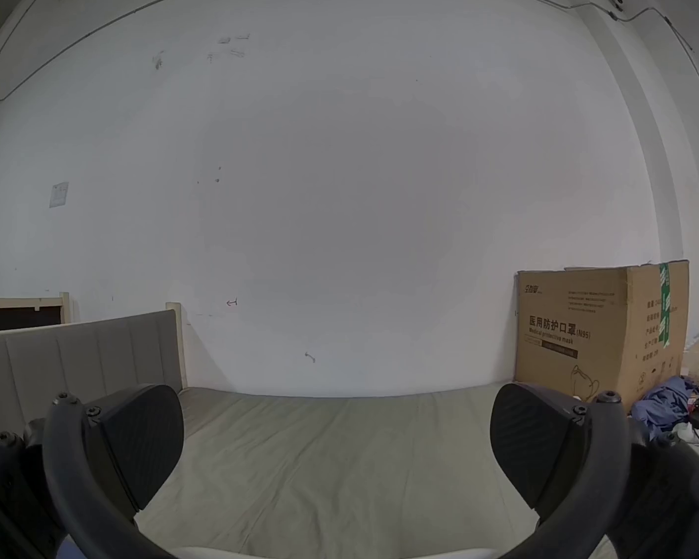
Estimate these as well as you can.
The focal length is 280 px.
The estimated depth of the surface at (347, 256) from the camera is 44.5in.
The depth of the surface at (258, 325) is 44.4in.
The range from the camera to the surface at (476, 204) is 44.5in.
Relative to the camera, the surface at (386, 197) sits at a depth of 44.4in.
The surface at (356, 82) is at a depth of 44.1in.
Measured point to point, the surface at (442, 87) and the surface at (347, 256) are 38.4in apart.
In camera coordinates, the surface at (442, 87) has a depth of 44.2in.
